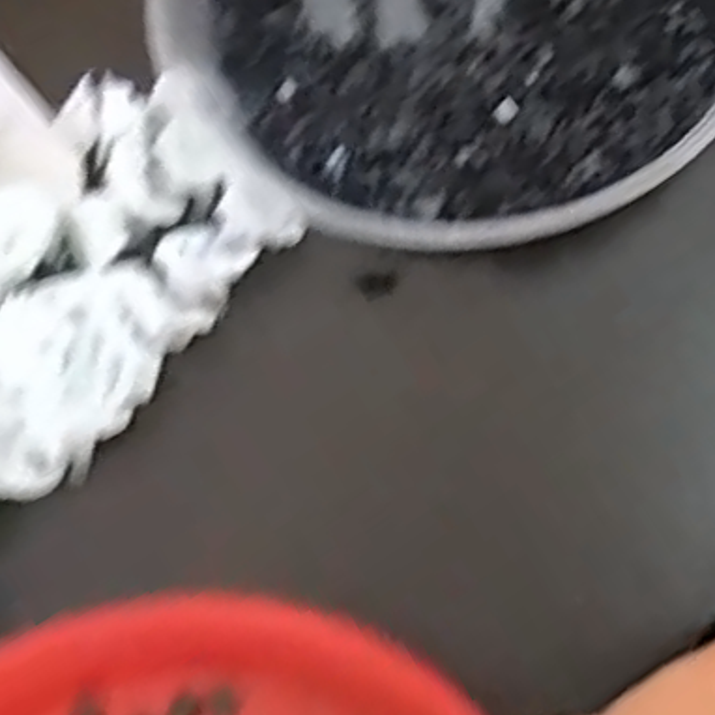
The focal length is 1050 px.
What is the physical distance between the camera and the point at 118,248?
390mm

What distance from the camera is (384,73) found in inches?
15.65

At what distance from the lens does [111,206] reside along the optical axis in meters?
0.390

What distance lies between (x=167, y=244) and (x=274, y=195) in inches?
1.64

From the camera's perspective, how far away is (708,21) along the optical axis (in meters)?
0.374

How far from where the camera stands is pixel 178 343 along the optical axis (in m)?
0.381

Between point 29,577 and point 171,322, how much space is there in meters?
0.090

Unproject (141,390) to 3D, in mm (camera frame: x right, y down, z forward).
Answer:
(-70, 9, 376)

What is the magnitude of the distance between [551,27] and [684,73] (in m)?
0.056

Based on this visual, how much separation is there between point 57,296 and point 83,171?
0.152 ft

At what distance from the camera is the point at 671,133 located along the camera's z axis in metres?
0.355

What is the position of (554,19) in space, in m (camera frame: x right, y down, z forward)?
(0.075, -0.130, 0.387)

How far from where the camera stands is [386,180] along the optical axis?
381 millimetres

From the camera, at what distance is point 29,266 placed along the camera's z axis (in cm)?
39.5

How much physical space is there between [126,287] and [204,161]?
5.2cm

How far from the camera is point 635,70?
0.372m

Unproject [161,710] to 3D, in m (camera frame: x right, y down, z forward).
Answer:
(-0.056, 0.103, 0.353)
